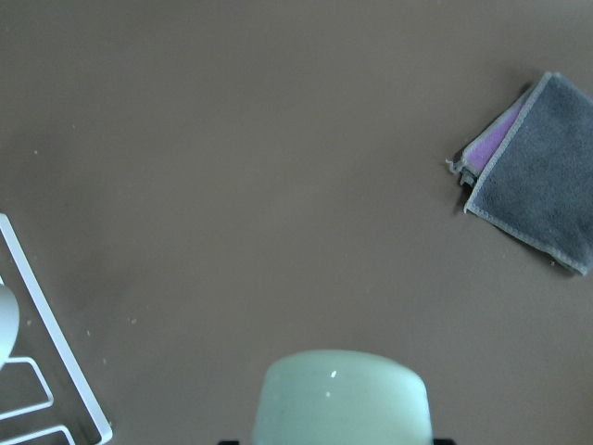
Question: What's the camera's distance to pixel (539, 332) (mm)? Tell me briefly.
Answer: Relative to the camera, pixel (539, 332) sits at a depth of 334 millimeters.

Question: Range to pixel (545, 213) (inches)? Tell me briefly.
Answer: The z-distance from the camera to pixel (545, 213) is 13.4 inches.

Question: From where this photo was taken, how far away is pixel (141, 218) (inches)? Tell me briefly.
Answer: From the lens, pixel (141, 218) is about 15.3 inches away.

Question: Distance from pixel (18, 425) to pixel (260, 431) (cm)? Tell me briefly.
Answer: Measured point to point, pixel (260, 431) and pixel (18, 425) are 34.5 centimeters apart.

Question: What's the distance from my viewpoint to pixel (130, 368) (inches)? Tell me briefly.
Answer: In this image, the depth of pixel (130, 368) is roughly 14.4 inches.

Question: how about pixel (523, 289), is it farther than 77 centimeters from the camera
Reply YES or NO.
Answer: NO.

